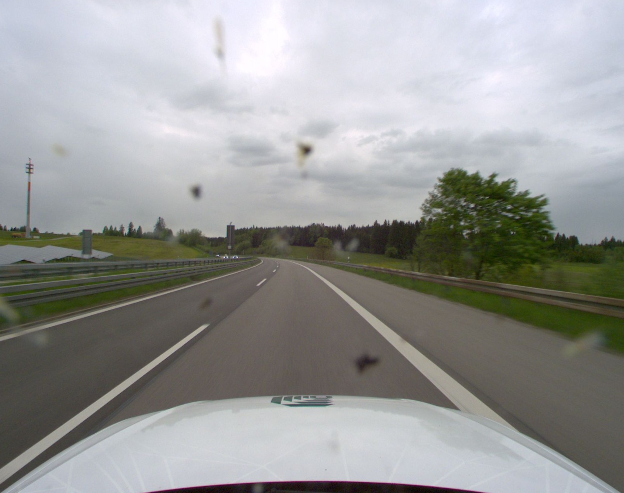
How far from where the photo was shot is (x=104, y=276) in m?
16.1

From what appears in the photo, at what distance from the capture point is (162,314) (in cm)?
1012

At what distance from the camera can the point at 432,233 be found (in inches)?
1029

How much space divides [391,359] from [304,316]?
399cm

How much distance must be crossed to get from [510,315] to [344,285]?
10122 mm

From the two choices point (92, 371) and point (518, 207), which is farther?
point (518, 207)

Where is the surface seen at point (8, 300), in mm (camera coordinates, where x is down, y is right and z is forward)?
(1277, -7253, 8609)

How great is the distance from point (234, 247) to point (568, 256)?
130ft

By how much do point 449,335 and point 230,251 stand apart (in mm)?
44652

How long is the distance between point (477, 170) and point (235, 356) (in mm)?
24091

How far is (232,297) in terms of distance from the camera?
1400 centimetres

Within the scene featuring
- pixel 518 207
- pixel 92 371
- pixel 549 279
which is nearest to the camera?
pixel 92 371

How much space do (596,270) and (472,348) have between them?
13573mm

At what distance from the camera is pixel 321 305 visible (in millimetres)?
11405

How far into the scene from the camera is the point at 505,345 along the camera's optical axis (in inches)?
244

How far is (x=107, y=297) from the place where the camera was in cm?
1255

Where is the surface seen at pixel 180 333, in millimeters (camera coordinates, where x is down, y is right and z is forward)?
(1751, -2699, 7521)

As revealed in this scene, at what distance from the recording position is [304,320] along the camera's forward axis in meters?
8.77

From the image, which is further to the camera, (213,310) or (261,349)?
(213,310)

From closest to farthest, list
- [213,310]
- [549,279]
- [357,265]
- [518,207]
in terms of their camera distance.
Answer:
[213,310] < [549,279] < [518,207] < [357,265]

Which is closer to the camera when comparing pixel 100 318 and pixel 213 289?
pixel 100 318

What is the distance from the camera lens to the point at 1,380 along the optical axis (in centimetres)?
463

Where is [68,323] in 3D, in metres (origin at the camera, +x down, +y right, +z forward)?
(1.86, -6.01, 8.93)
